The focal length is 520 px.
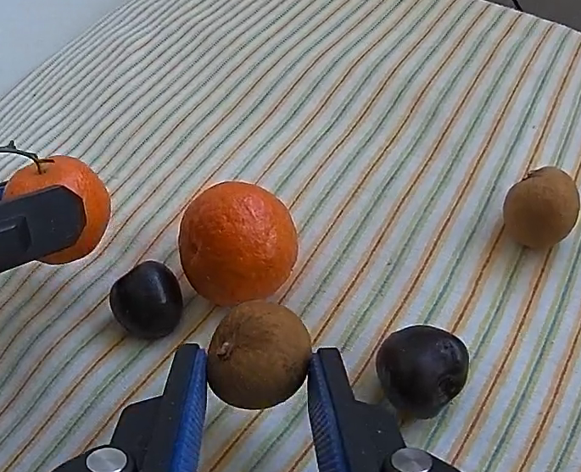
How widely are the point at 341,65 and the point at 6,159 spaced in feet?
0.58

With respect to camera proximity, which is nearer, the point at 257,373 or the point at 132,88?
the point at 257,373

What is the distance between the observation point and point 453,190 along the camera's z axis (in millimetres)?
183

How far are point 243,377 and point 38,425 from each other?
0.293 ft

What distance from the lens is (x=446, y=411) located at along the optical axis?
0.14 meters

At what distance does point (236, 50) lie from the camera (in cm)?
26.2

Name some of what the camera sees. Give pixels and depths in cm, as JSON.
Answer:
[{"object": "small brown fruit", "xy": [259, 354], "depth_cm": 11.0}, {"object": "dark plum-like fruit", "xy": [146, 299], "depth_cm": 16.2}]

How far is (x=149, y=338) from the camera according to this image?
165mm

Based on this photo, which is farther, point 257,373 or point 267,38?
point 267,38

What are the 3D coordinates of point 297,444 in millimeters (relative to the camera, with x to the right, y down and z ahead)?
(3, 58, 138)

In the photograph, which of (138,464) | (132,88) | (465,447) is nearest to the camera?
(138,464)

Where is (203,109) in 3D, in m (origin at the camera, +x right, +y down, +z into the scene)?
(-0.040, -0.059, 0.236)

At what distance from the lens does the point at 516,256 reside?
0.16 m

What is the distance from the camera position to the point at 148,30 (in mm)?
295

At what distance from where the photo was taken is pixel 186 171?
0.21m

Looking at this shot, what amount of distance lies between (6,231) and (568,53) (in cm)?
24.6

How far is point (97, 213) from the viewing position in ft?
0.53

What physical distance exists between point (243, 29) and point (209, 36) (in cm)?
1.9
